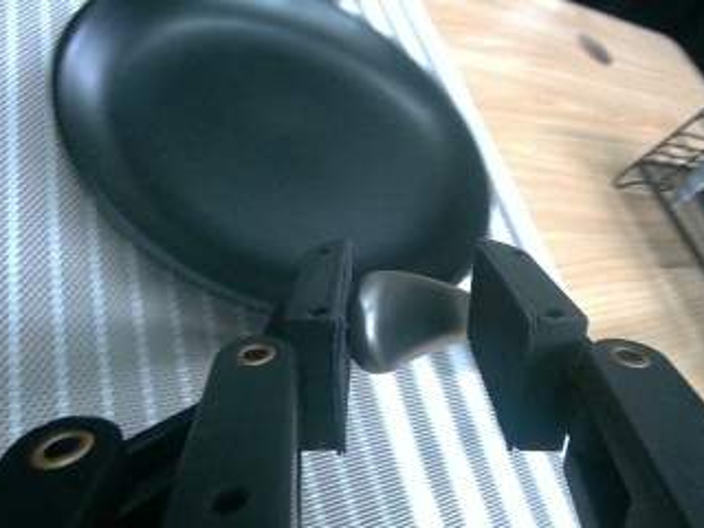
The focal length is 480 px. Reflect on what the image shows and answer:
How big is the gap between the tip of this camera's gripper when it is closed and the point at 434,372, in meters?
0.122

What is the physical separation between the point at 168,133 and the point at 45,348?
0.342 feet

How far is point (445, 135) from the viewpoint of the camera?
0.285 m

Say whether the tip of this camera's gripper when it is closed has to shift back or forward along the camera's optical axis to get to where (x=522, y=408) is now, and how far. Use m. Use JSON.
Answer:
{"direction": "back", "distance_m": 0.032}

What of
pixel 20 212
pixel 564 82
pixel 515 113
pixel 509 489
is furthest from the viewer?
pixel 564 82

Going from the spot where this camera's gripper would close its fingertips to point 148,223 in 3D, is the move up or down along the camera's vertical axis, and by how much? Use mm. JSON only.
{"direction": "up", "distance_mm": 22}

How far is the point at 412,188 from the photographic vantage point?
10.43 inches

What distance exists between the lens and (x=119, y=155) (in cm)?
19.4

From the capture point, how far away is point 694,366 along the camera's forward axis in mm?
310

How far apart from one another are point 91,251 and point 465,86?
290 mm

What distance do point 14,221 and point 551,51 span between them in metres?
0.472

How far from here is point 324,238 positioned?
22.4cm

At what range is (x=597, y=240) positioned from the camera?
33.6 centimetres

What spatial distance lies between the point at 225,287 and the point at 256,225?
0.048 metres

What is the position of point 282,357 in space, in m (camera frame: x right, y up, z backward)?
(-0.010, -0.014, -0.071)

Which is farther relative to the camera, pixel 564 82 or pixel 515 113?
pixel 564 82

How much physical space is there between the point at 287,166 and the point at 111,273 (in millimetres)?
95

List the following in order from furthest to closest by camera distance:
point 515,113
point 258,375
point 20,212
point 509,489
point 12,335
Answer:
point 515,113, point 509,489, point 20,212, point 12,335, point 258,375

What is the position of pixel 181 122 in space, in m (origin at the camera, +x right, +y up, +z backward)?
(-0.079, 0.066, -0.223)

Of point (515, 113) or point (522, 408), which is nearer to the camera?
point (522, 408)

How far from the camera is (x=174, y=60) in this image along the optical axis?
23.6cm

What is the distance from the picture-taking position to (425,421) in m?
0.210

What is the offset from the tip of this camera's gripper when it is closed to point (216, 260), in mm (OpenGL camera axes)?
(-65, 9, -71)

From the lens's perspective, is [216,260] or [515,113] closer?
[216,260]

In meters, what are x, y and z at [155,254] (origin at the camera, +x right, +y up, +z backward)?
(-0.068, 0.003, -0.168)

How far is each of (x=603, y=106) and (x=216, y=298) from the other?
42.8cm

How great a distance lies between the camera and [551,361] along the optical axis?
77 millimetres
